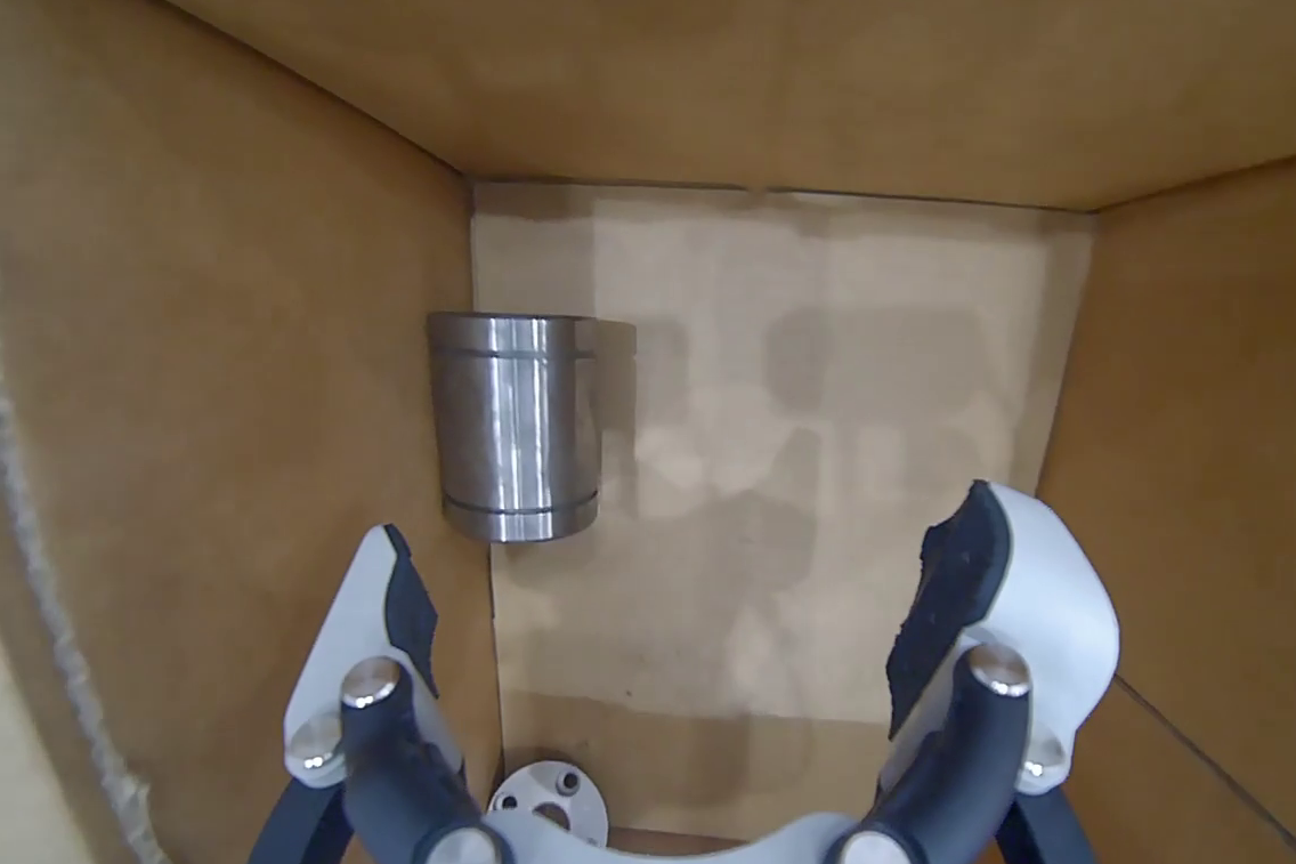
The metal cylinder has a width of 50 mm.
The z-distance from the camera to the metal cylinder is 160 mm.
